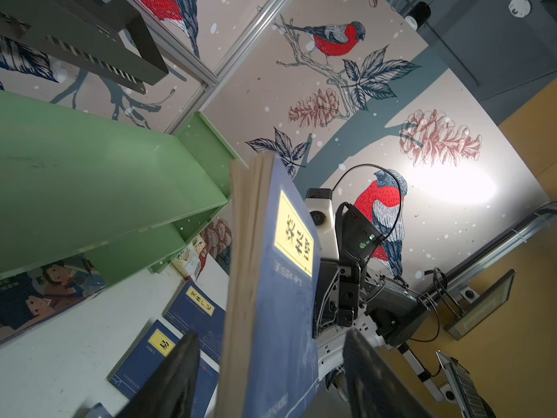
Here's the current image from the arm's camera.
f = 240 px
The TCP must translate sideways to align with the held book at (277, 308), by 4 millimetres right.
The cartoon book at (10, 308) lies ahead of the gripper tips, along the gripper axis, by 110 millimetres.
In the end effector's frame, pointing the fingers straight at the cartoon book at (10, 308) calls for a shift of 262 millimetres left and 108 millimetres down.
